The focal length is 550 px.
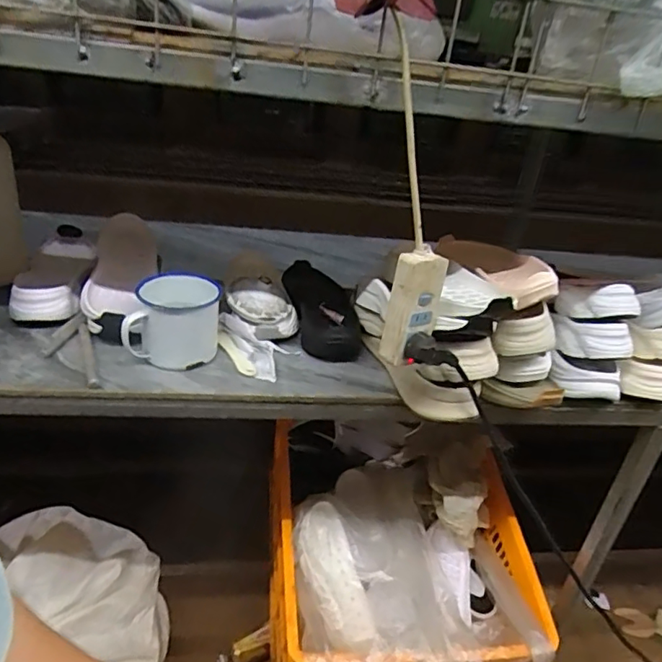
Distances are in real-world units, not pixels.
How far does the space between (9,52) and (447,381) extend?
55.5 centimetres

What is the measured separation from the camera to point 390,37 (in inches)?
21.22

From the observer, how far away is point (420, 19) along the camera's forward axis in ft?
1.806

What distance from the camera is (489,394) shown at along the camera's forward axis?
73.3 centimetres

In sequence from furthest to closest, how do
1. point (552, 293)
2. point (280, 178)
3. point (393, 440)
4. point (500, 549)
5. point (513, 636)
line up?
point (280, 178) → point (393, 440) → point (500, 549) → point (513, 636) → point (552, 293)

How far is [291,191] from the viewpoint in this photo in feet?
7.093

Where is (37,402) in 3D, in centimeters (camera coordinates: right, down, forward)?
(-35.2, 8.6, 65.6)

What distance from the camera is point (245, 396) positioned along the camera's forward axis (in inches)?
27.45

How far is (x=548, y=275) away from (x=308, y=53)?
39.1cm

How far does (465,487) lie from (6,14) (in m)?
0.924

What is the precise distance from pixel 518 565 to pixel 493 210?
167.0 cm

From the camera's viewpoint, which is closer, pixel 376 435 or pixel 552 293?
pixel 552 293

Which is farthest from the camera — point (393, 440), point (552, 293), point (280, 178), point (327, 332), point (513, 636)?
point (280, 178)

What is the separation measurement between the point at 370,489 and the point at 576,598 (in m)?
0.818

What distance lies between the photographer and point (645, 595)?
1.652m

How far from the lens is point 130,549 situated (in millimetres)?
1200

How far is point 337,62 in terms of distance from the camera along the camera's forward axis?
1.674ft

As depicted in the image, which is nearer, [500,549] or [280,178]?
[500,549]

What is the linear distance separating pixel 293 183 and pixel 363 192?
286 millimetres

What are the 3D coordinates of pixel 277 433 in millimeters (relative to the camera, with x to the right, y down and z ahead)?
(-124, 235, 1260)

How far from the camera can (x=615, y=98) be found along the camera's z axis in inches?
21.70

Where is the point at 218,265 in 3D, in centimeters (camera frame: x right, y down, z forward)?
(-21.6, -12.6, 105.7)

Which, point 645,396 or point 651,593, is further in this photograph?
point 651,593
